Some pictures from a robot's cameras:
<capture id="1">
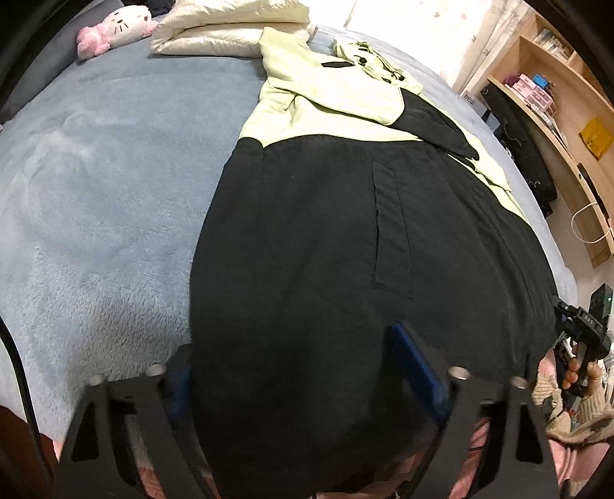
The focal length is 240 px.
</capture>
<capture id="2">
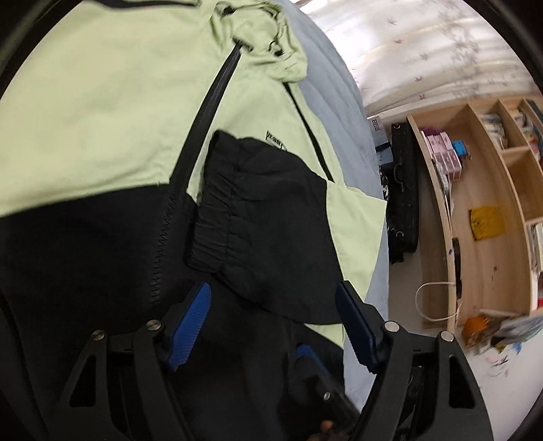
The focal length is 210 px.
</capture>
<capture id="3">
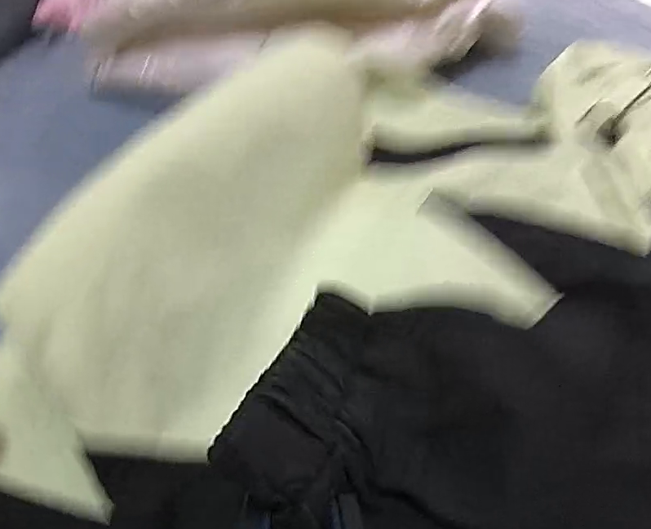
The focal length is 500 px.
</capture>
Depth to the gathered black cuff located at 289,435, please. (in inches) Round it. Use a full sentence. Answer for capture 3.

The range from the camera to the gathered black cuff located at 289,435 is 6 inches.

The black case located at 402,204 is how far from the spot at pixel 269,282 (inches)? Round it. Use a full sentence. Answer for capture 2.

The distance separating the spot at pixel 269,282 and the black case located at 402,204 is roughly 41 inches.

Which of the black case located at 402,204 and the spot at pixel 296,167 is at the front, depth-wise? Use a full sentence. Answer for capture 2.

Of the spot at pixel 296,167 and the black case located at 402,204, the one nearer the lens is the spot at pixel 296,167.

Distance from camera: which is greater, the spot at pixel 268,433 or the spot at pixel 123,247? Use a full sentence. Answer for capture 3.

Comparing the spot at pixel 268,433 with the spot at pixel 123,247, the object at greater depth is the spot at pixel 123,247.

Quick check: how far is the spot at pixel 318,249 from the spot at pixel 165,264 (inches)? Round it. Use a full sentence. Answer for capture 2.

The distance separating the spot at pixel 318,249 and the spot at pixel 165,264 is roughly 7 inches.

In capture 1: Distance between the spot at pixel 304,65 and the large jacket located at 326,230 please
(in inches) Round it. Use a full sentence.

distance from the spot at pixel 304,65 to the large jacket located at 326,230 is roughly 12 inches

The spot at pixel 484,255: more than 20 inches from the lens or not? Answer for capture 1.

No.

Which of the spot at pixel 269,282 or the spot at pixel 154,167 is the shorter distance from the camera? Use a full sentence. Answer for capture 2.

Of the spot at pixel 154,167 and the spot at pixel 269,282, the one nearer the lens is the spot at pixel 154,167.

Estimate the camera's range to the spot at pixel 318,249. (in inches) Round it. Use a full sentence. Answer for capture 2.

From the lens, the spot at pixel 318,249 is about 10 inches away.

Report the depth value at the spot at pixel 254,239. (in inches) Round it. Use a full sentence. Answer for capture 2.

The spot at pixel 254,239 sits 7 inches from the camera.

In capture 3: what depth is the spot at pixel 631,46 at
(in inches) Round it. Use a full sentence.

The spot at pixel 631,46 has a depth from the camera of 19 inches.

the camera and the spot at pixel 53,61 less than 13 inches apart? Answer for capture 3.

No.

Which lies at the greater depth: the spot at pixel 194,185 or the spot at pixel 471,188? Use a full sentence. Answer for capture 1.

In terms of distance to the camera, between the spot at pixel 194,185 and the spot at pixel 471,188 the larger belongs to the spot at pixel 471,188.

